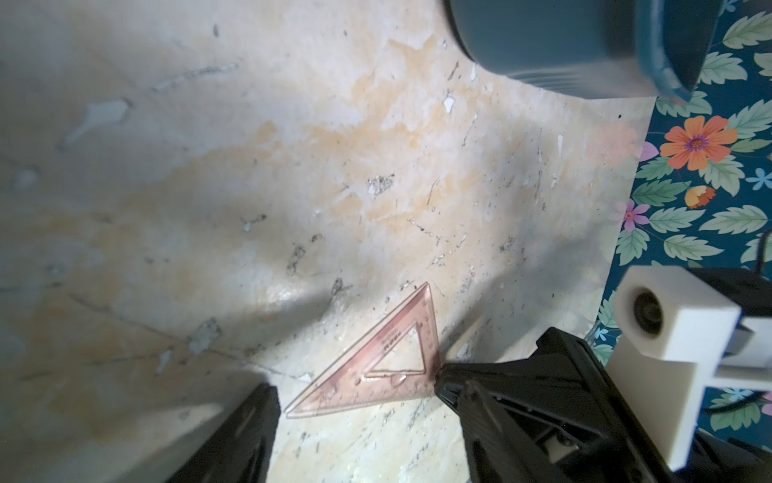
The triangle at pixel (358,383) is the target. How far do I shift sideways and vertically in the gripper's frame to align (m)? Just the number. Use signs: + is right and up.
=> [-0.007, -0.023]
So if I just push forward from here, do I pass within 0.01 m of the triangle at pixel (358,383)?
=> No.
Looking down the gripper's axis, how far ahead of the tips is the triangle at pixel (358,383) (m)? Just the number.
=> 0.021
